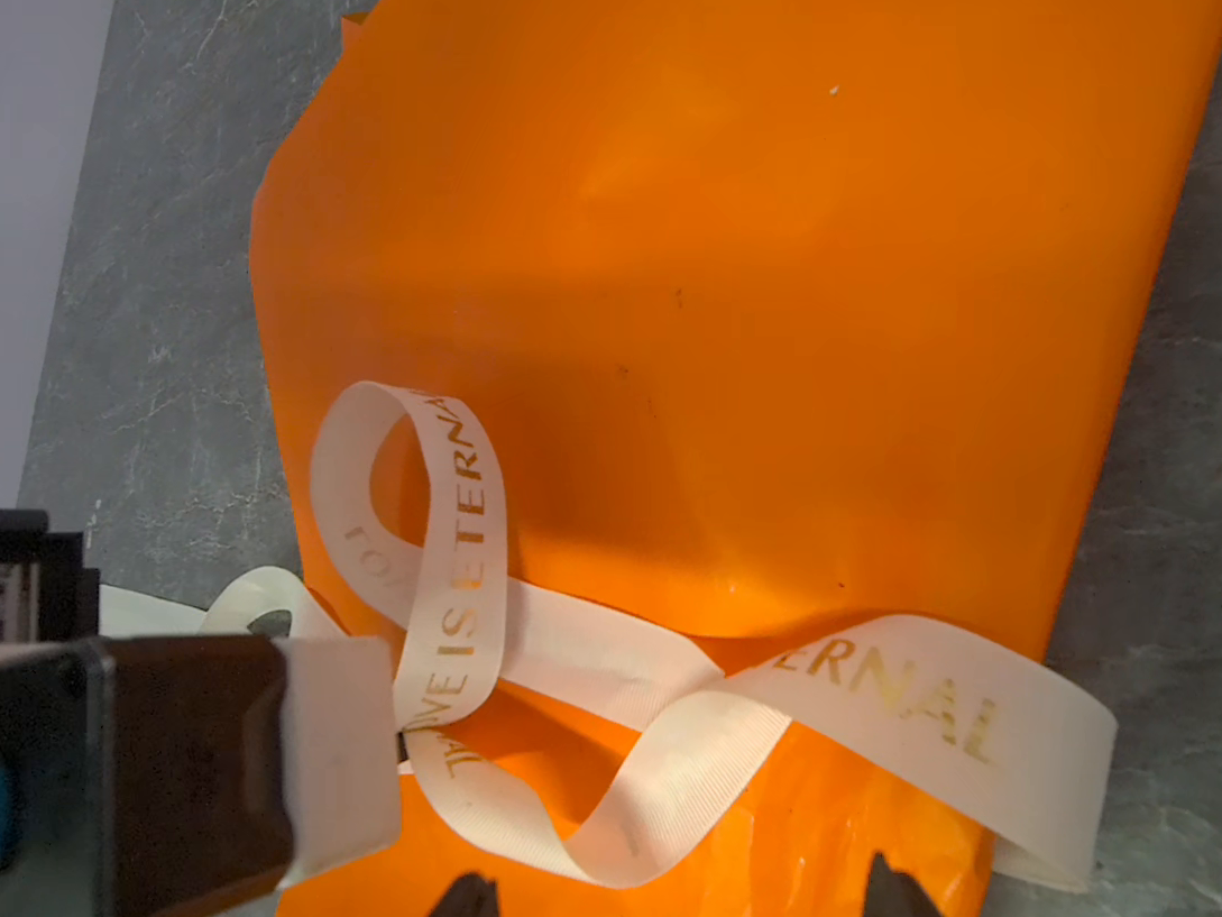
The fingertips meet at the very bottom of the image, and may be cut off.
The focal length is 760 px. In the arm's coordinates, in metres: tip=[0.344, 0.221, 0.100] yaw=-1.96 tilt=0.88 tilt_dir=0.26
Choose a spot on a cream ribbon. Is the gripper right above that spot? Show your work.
Cream ribbon: pixel (874, 697)
Going straight down, the gripper lands at: (859, 821)
Gap right in the image ≈ 0.011 m
Gap up in the image ≈ 0.023 m
Image right, in the arm's axes = (cos(yaw), sin(yaw)) = (cos(-1.96), sin(-1.96)) = (-0.379, -0.925)
Image up, in the arm's axes = (-sin(yaw), cos(yaw)) = (0.925, -0.379)
Move = gap right × image right + gap up × image up = 0.011 × (-0.379, -0.925) + 0.023 × (0.925, -0.379) = (0.017, -0.019) m
New position = tip + move = (0.344, 0.221) + (0.017, -0.019) = (0.361, 0.202) m
Length of the move = √(0.017² + (-0.019)²) = 0.025 m
Lined up (within 0.02 m)? 0.025 ≥ 0.02, so no
